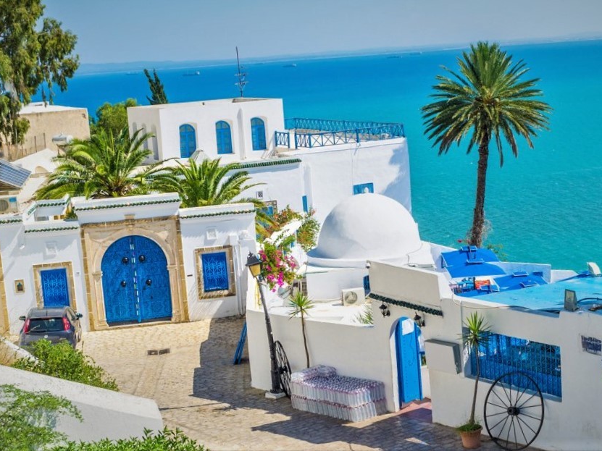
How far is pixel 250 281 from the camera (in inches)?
996

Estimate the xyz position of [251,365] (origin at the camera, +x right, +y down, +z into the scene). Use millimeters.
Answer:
(-1137, 3227, 22785)

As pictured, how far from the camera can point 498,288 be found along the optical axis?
23.1 m

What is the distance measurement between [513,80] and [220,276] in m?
15.6

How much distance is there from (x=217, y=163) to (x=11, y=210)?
6193 millimetres

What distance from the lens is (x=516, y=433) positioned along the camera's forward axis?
17673 millimetres

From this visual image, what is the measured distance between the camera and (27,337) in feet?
78.9

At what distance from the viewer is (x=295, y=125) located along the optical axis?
45.9 meters

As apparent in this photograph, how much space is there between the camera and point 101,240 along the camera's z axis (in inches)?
1093

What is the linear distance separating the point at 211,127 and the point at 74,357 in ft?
75.3

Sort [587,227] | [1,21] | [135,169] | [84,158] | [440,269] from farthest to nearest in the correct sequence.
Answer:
1. [587,227]
2. [1,21]
3. [135,169]
4. [84,158]
5. [440,269]

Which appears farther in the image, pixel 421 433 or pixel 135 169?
pixel 135 169

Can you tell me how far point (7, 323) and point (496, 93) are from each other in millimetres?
20240

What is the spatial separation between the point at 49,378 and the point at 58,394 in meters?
0.46

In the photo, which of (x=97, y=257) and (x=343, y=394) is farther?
(x=97, y=257)

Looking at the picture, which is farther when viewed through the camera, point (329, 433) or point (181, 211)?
point (181, 211)

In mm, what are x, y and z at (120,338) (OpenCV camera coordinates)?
(-4968, 3112, 27145)

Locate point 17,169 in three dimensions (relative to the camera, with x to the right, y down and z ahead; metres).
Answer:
(-9.75, -1.95, 33.88)

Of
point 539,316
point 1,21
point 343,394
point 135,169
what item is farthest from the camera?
point 1,21

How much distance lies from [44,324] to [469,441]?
38.7 feet

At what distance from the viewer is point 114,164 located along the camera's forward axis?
99.2ft

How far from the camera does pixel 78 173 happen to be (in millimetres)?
30731

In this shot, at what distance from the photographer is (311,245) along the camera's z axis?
30960 mm
